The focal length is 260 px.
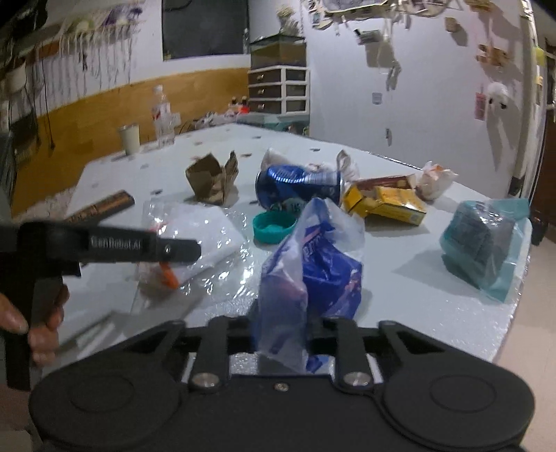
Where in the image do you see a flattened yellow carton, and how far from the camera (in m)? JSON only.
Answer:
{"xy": [386, 204], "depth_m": 0.287}

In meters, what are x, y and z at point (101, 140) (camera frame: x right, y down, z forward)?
(-1.126, -0.617, 1.209)

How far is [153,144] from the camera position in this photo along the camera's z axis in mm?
891

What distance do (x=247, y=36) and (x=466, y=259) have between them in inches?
80.42

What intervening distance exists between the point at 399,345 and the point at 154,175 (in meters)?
0.60

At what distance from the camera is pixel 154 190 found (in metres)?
0.46

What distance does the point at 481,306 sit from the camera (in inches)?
7.13

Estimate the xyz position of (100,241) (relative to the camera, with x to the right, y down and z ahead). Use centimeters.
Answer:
(-9.0, 0.0, 10.4)

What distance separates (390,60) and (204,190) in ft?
3.38

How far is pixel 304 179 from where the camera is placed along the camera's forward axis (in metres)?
0.29

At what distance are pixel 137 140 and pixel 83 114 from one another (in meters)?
0.83

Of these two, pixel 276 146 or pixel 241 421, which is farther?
pixel 276 146

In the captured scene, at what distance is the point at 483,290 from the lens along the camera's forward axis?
7.68 inches

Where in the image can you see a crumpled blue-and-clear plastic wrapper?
(312,264)

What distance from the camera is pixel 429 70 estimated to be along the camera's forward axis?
741 mm

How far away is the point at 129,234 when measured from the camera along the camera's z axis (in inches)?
4.70

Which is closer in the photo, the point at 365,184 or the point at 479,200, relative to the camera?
the point at 365,184

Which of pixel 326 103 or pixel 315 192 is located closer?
pixel 315 192

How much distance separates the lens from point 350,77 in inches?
41.99
